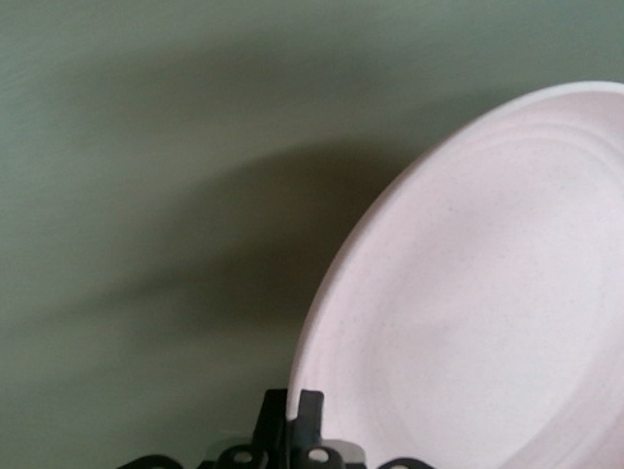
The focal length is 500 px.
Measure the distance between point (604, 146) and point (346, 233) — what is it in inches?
4.09

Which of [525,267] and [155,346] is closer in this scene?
[525,267]

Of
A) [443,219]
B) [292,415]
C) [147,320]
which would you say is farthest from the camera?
[147,320]

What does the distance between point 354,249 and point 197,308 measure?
0.339 ft

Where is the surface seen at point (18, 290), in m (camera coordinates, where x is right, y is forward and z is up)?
(-0.109, 0.185, -0.021)

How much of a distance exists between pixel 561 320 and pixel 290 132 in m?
0.132

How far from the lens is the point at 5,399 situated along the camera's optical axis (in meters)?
0.193

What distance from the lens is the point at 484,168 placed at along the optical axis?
0.155 meters

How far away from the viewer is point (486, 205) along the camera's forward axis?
162 mm

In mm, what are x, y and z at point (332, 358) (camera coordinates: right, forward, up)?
(7, 160, -40)

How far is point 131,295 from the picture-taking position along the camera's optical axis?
0.649 ft

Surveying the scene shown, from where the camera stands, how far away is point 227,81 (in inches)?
7.47

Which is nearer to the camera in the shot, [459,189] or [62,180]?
[459,189]

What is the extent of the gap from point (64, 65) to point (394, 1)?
12.6cm

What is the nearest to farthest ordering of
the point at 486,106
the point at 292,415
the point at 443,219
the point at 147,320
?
the point at 292,415, the point at 443,219, the point at 147,320, the point at 486,106

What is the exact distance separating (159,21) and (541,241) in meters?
0.157

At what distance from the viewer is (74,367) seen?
19.8cm

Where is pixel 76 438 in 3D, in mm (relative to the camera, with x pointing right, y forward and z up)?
(-98, 204, -85)

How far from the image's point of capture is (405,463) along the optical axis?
0.112m

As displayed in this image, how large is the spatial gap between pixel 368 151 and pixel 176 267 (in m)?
0.094

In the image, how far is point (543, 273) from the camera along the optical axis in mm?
182

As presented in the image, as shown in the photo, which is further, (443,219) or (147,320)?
(147,320)

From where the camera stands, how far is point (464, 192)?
157mm
